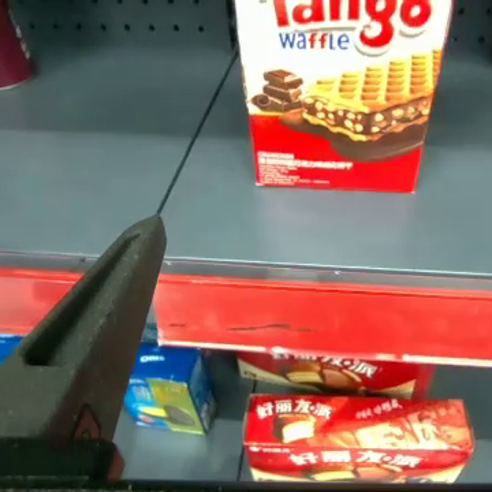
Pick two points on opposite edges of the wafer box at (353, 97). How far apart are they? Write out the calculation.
Real span ≈ 9.6 cm
Edges: (246, 97), (435, 97)
Span in the image = 435 - 246 = 189 px
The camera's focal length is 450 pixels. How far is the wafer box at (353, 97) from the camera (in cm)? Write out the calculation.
Depth = focal length × real span / span in the image = 450 × 9.6 / 189 = 22.9 cm
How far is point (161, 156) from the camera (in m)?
0.304
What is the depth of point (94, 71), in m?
0.399
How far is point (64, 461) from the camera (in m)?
0.058
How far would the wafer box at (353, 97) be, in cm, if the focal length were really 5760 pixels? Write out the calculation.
Depth = focal length × real span / span in the image = 5760 × 9.6 / 189 = 292.6 cm
